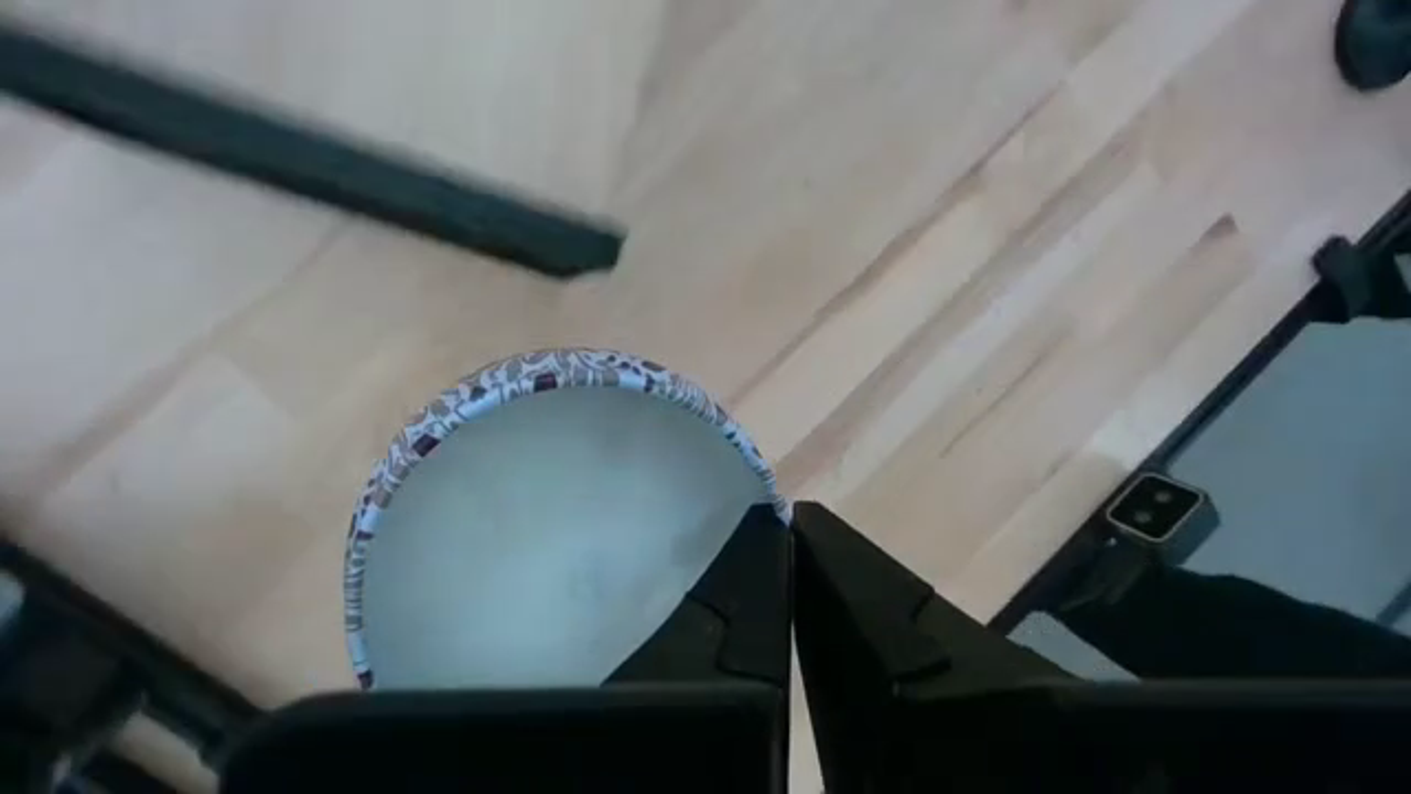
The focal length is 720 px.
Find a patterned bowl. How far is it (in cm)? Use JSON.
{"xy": [561, 492], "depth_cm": 10.5}
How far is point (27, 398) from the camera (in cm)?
29.9
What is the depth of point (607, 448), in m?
0.104
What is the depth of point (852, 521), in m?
0.418
